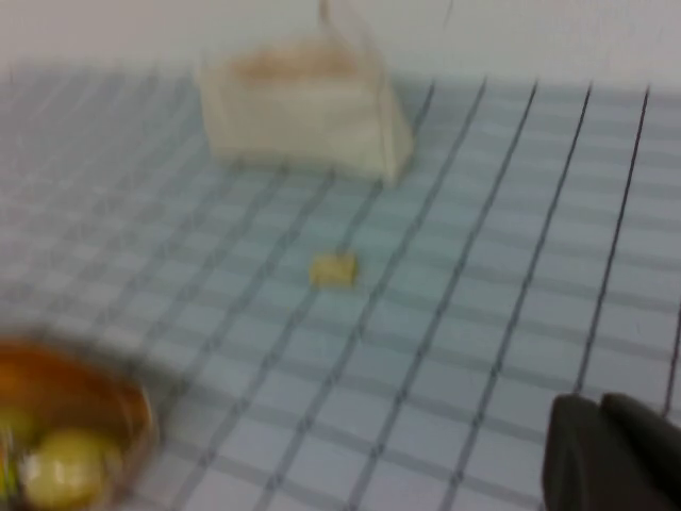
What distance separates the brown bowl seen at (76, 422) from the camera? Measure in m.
Around 0.430 m.
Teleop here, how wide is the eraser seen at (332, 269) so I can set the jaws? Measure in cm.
Around 4.0 cm.
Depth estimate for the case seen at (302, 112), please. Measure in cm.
Around 53.6 cm.
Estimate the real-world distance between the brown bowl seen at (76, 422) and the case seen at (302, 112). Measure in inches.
Around 11.6 in.
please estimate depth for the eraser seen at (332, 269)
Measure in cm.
Around 50.1 cm.
